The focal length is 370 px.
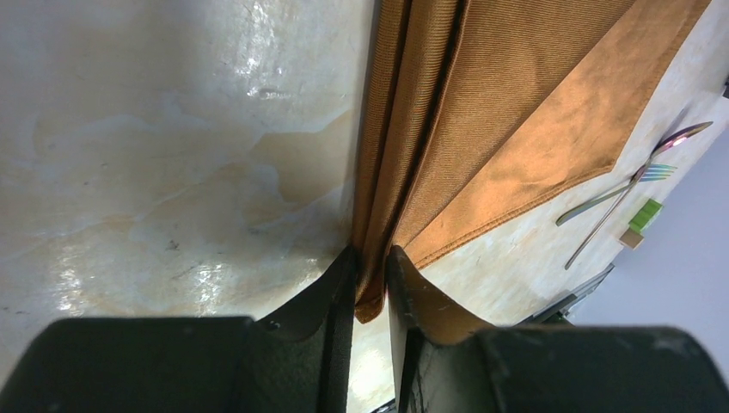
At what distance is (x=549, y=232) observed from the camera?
1.050 feet

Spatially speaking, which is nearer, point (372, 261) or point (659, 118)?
point (372, 261)

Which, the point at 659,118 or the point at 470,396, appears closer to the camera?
the point at 470,396

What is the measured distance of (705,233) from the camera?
66.8 centimetres

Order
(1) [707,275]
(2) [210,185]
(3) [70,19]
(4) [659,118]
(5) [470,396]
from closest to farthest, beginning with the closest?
(5) [470,396] → (3) [70,19] → (2) [210,185] → (4) [659,118] → (1) [707,275]

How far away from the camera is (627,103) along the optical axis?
238 mm

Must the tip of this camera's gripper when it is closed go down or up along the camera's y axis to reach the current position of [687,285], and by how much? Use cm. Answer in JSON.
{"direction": "down", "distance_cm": 13.0}

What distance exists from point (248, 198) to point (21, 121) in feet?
0.162

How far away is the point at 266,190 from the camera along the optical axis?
106 millimetres

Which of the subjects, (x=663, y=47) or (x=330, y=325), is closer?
(x=330, y=325)

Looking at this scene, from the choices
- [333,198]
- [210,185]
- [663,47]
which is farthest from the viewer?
[663,47]

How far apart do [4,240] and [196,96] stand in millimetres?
47

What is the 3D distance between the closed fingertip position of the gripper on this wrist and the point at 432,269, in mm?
75

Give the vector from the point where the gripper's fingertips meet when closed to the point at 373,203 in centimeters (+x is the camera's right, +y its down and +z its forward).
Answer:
(0.1, -2.0, -1.7)

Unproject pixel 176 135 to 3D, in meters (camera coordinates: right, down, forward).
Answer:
(-0.043, -0.016, 0.081)

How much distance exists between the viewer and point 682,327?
711mm

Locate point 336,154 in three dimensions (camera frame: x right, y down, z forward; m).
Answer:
(-0.010, -0.016, 0.114)

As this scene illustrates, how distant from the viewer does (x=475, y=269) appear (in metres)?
0.259

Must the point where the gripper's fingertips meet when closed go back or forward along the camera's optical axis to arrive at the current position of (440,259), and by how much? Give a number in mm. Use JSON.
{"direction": "forward", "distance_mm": 61}

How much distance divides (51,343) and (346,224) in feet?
0.352

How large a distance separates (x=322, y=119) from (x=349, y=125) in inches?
0.40

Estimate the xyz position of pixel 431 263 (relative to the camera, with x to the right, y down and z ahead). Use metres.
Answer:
(0.033, 0.031, 0.200)

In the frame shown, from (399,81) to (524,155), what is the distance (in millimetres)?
108

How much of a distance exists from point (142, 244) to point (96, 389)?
2.81 inches

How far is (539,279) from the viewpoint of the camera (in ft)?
1.339

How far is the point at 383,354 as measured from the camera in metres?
0.248

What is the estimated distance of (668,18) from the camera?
0.654 ft
